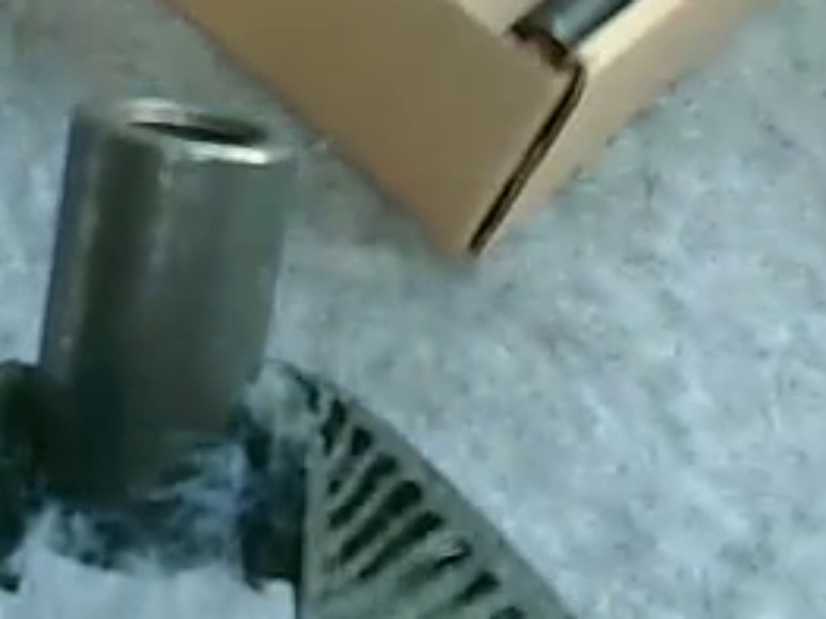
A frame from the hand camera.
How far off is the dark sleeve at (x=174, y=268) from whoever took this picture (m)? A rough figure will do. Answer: From the viewpoint of this photo, the dark sleeve at (x=174, y=268) is 0.10 meters away.
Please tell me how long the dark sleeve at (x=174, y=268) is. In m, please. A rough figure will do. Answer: The span of the dark sleeve at (x=174, y=268) along its longest direction is 0.03 meters.
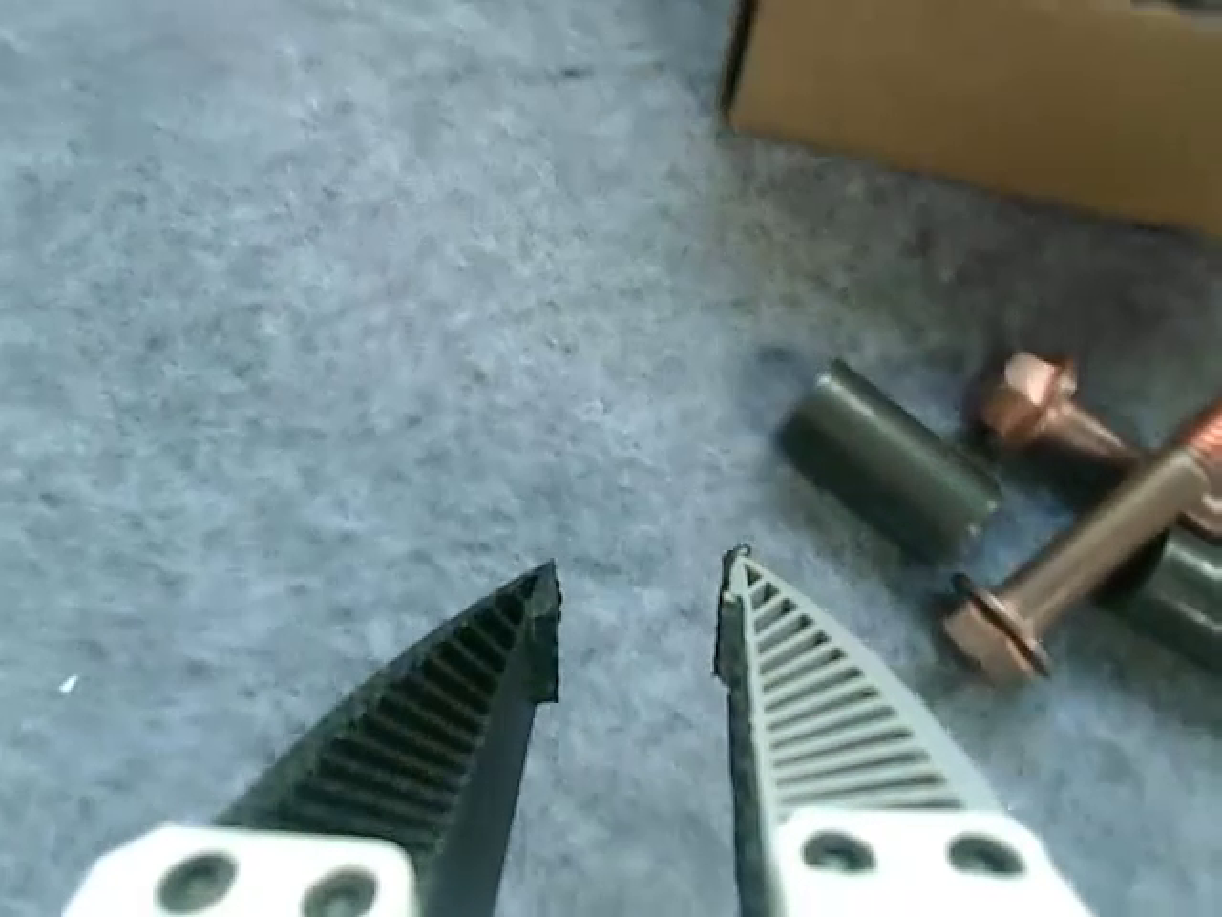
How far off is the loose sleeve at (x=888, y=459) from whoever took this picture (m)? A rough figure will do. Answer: From the viewpoint of this photo, the loose sleeve at (x=888, y=459) is 0.14 meters away.
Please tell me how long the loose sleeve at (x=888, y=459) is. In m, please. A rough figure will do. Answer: The span of the loose sleeve at (x=888, y=459) along its longest direction is 0.03 meters.
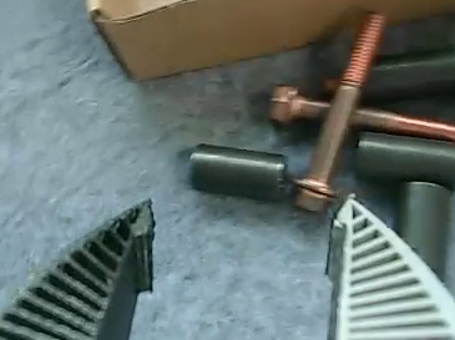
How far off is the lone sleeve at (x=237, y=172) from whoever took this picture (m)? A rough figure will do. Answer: From the viewpoint of this photo, the lone sleeve at (x=237, y=172) is 0.20 meters away.
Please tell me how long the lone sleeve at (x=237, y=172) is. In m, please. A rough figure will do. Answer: The span of the lone sleeve at (x=237, y=172) along its longest direction is 0.04 meters.
